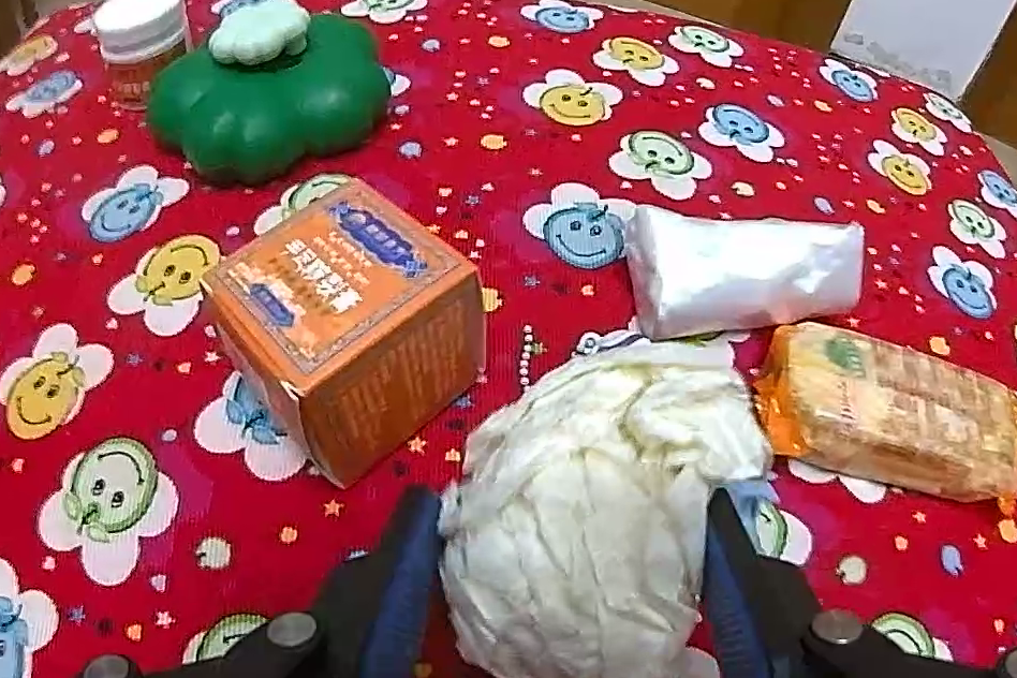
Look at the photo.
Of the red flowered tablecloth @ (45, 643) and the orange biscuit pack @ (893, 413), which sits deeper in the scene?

The orange biscuit pack.

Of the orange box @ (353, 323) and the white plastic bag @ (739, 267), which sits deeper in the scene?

The white plastic bag.

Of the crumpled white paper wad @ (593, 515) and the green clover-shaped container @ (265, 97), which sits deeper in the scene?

The green clover-shaped container.

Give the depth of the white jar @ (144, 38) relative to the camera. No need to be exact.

Around 20 cm.

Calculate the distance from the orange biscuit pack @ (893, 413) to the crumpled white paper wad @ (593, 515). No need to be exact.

Around 11 cm.

